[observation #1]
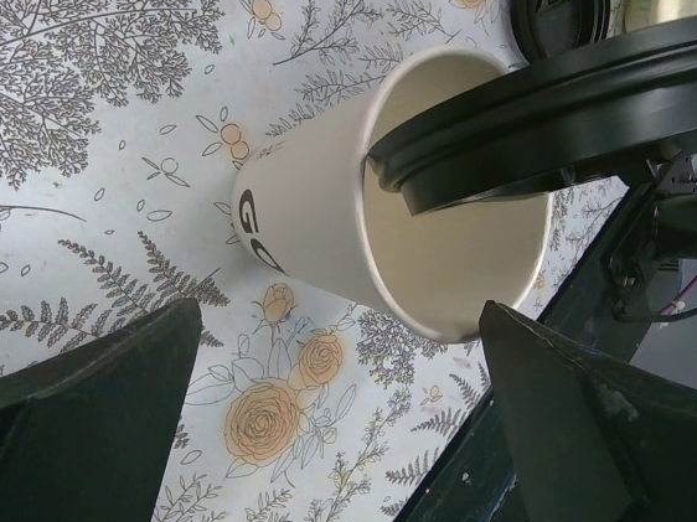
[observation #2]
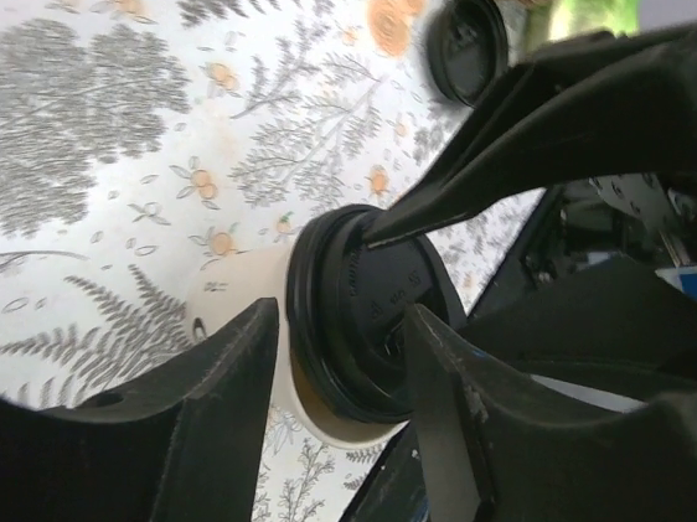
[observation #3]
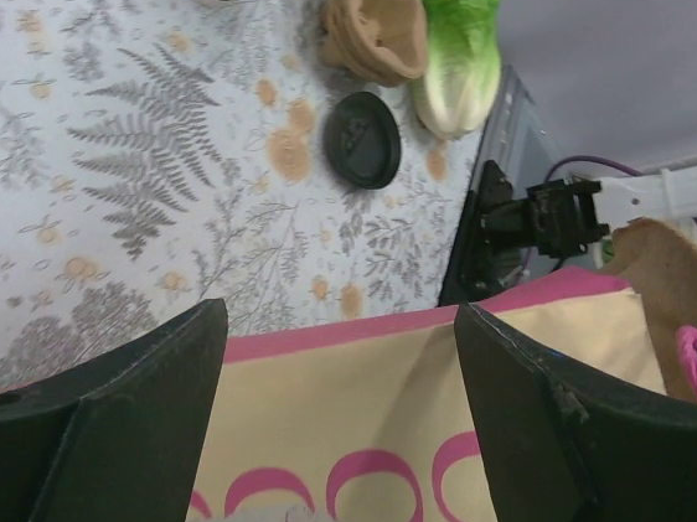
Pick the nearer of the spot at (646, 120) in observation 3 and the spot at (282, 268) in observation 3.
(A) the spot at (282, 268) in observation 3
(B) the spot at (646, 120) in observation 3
A
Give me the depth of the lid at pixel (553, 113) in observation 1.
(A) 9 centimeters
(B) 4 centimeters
A
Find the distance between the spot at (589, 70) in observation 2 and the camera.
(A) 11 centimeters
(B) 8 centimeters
A
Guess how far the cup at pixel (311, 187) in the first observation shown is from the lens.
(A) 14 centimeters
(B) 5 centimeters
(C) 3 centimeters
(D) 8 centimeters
A
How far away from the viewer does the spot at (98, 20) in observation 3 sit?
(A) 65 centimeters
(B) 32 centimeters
B
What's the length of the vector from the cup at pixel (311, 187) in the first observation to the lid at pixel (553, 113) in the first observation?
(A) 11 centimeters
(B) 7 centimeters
B
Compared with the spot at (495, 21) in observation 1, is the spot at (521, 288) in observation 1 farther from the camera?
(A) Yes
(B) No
B
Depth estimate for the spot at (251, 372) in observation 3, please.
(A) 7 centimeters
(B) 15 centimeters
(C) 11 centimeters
B
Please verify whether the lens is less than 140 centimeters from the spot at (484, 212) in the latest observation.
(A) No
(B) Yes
B
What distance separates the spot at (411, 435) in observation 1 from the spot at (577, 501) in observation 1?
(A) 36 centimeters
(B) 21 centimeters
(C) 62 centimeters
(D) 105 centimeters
B
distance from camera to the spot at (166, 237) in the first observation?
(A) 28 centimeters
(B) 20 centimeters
B
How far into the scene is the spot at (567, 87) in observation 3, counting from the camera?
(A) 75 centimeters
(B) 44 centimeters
A
